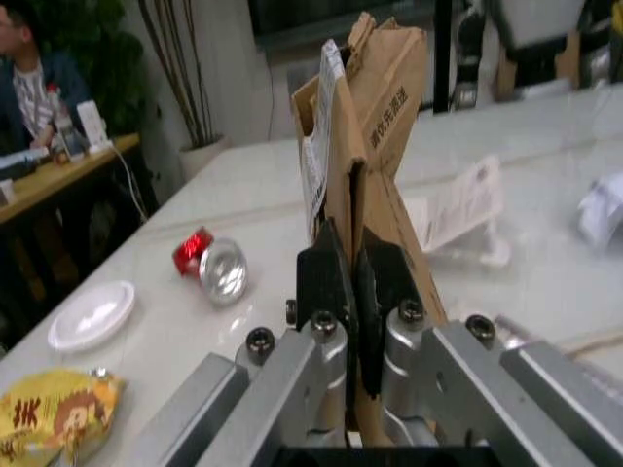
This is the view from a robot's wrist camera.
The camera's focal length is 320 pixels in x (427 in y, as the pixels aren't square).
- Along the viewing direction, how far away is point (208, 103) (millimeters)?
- 2495 mm.
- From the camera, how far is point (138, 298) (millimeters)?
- 406 mm.
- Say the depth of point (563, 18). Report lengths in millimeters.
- 699 mm.
